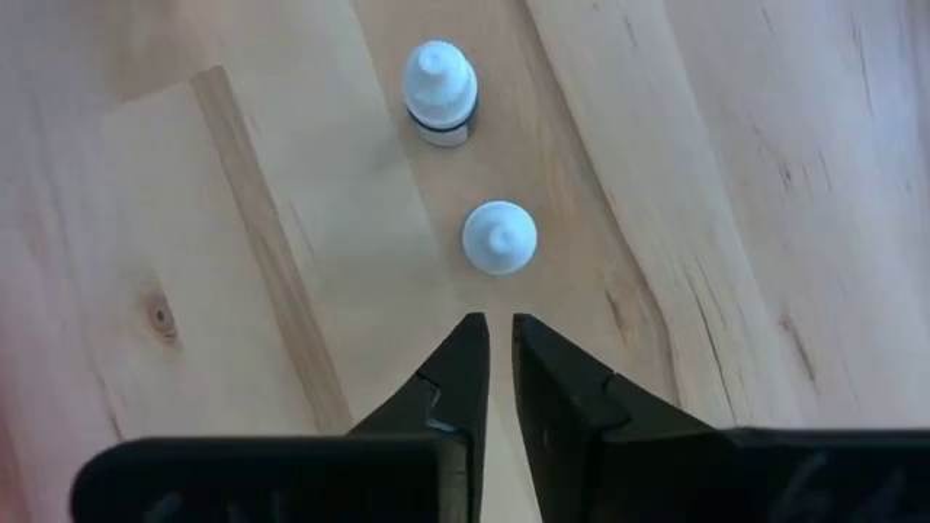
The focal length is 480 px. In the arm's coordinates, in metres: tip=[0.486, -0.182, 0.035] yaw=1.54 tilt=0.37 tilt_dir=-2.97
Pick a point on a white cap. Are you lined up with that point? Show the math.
White cap: pixel (499, 231)
Where the gripper would land: (506, 321)
Offset right in the picture ≈ -0.003 m
Offset up in the picture ≈ 0.027 m
Picture right, in the arm's axes = (cos(yaw), sin(yaw)) = (cos(1.54), sin(1.54)) = (0.031, 1.000)
Picture up, in the arm's axes = (-sin(yaw), cos(yaw)) = (-1.000, 0.031)
Move = offset right × picture right + offset up × picture up = -0.003 × (0.031, 1.000) + 0.027 × (-1.000, 0.031) = (-0.027, -0.002) m
Goal = tip + move = (0.486, -0.182) + (-0.027, -0.002) = (0.459, -0.184) m
Length of the move = √((-0.027)² + (-0.002)²) = 0.027 m
Lined up (within 0.02 m)? 0.027 ≥ 0.02, so no
